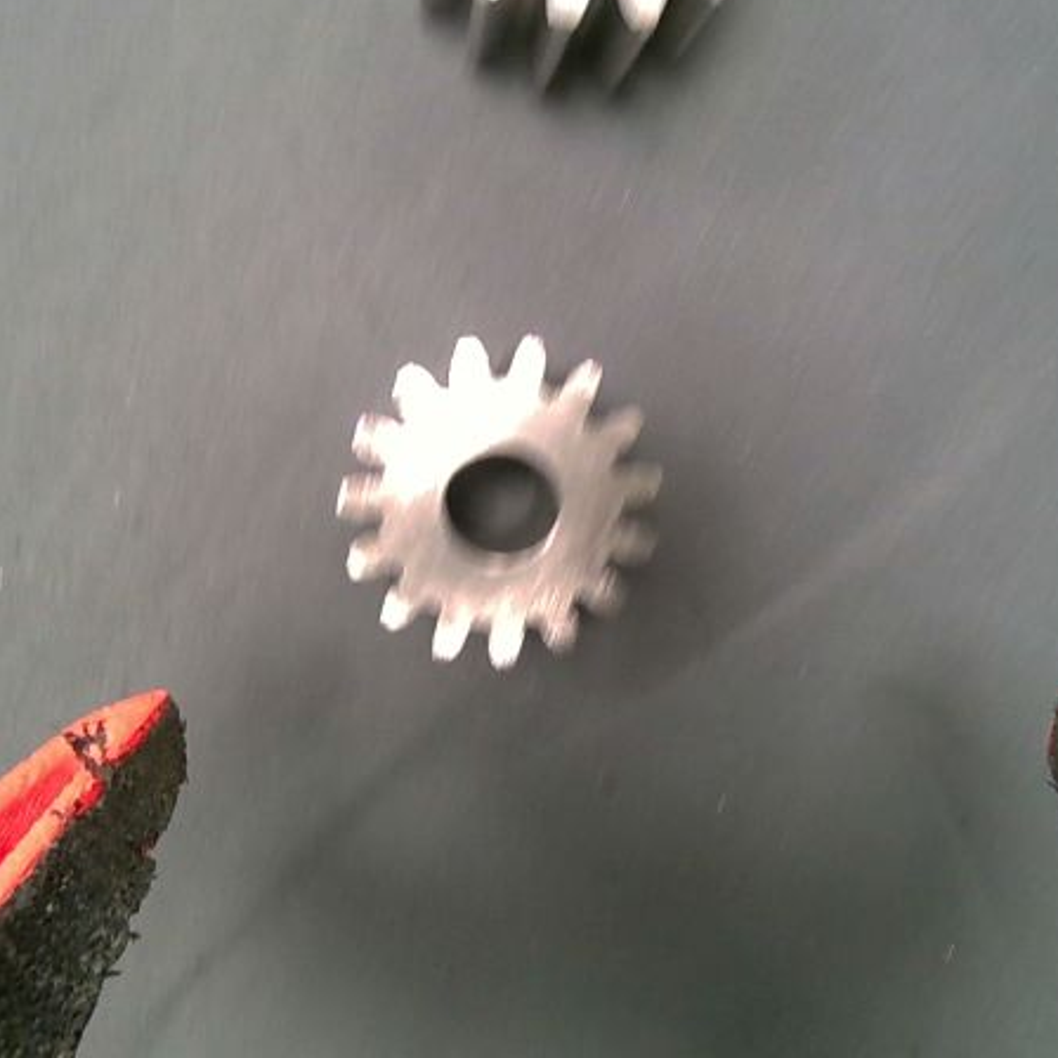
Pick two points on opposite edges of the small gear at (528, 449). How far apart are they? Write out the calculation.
Actual size ≈ 3.8 cm
Endpoints: (425, 612), (585, 361)
Apparent size = sqrt((585 - 425)^2 + (612 - 361)^2) = 298 px
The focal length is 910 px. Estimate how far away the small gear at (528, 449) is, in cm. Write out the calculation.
Distance from the camera = focal length * actual size / apparent size = 910 * 3.8 / 298 = 11.6 cm
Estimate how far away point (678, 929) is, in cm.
14.5
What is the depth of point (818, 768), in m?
0.144
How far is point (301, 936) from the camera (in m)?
0.139
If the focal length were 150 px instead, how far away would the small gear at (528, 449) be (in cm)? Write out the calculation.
Distance from the camera = focal length * actual size / apparent size = 150 * 3.8 / 298 = 1.9 cm
